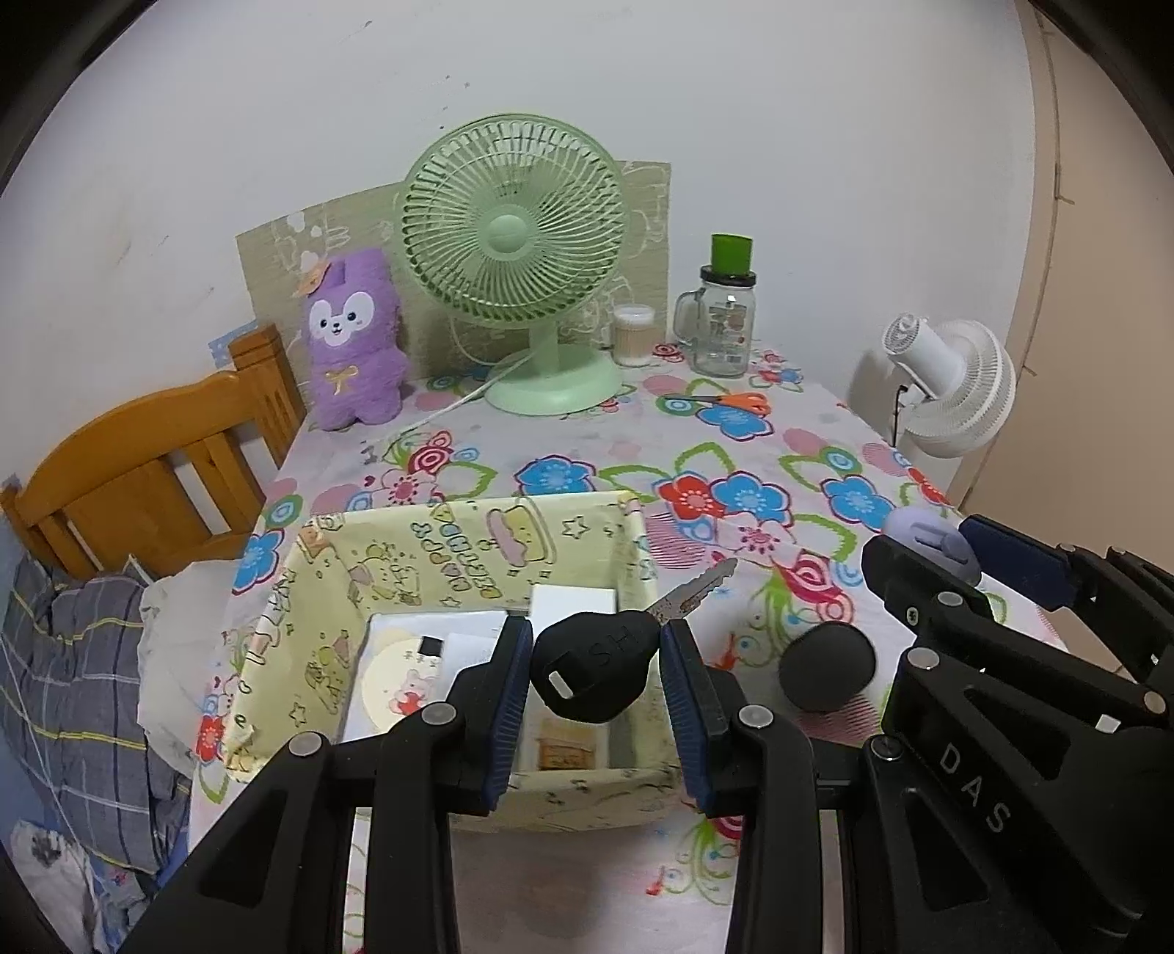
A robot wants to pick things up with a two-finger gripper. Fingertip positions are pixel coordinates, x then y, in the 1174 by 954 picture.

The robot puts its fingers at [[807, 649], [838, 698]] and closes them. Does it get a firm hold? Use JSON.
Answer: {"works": false, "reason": "too_narrow"}

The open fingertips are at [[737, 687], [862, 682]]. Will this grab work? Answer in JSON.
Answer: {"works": false, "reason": "finger_hits_object"}

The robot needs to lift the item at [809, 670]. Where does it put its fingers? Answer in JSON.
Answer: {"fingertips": [[789, 631], [856, 716]]}

